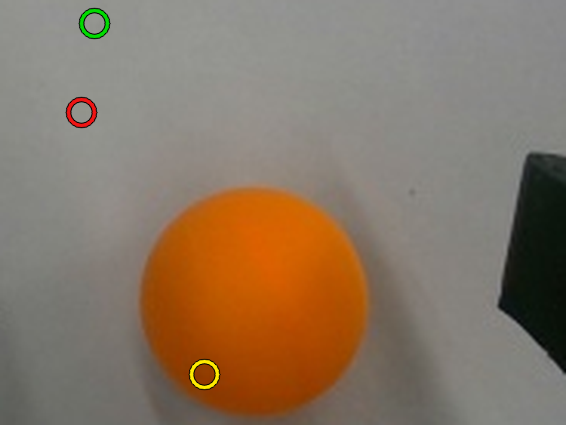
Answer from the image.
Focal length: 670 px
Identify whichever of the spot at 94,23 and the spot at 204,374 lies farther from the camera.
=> the spot at 94,23
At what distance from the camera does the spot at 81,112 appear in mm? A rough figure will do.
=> around 146 mm
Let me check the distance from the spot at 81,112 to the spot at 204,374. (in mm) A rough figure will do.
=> around 68 mm
